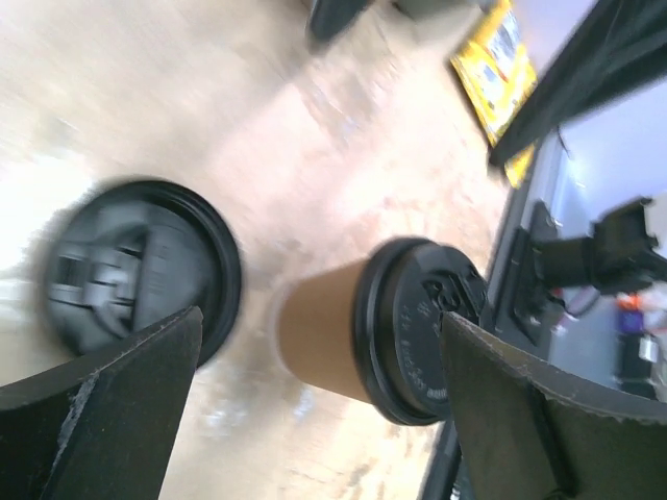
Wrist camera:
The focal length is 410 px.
| the spot at <35, 117> camera distance | 17.4 centimeters |
| the spot at <81, 223> camera distance | 17.4 centimeters |
| the spot at <82, 106> camera distance | 18.7 centimeters |
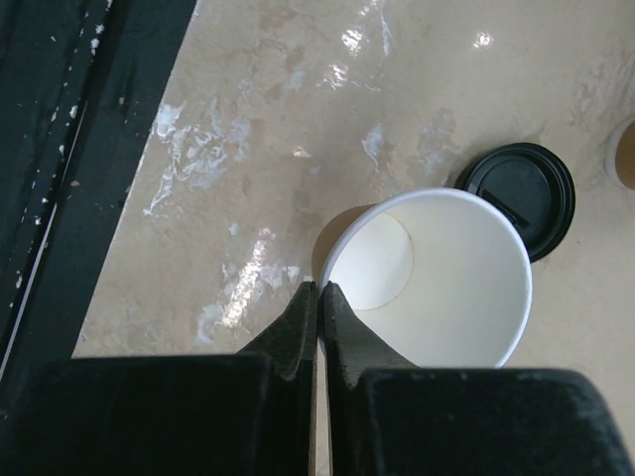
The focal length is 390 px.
| the spot at <592, 261> camera distance | 36.1 centimeters |
| the spot at <369, 267> camera distance | 22.3 centimeters |
| the spot at <255, 187> camera distance | 27.1 centimeters |
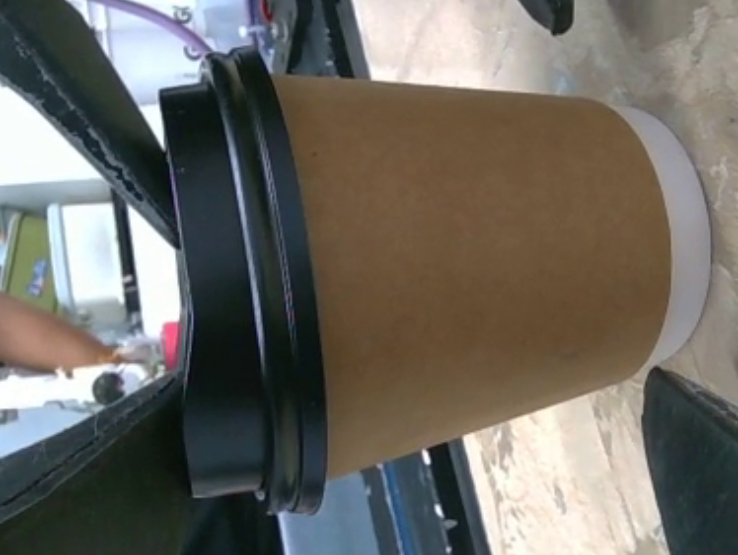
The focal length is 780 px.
| the spot at <154, 459> camera distance | 12.1 centimeters |
| the spot at <369, 194> camera distance | 12.4 centimeters |
| the spot at <516, 8> camera distance | 21.9 centimeters |
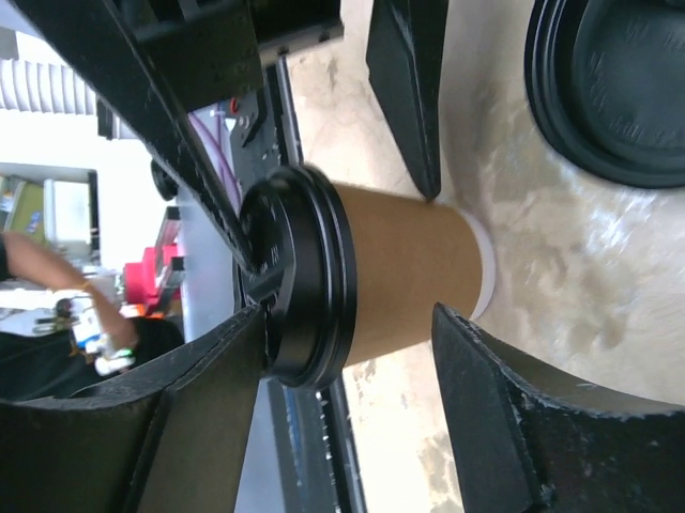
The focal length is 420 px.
| the spot at <69, 253> camera distance | 219.2 centimeters |
| the spot at <490, 291> camera distance | 19.2 centimeters |
| the spot at <178, 123> camera distance | 13.5 centimeters |
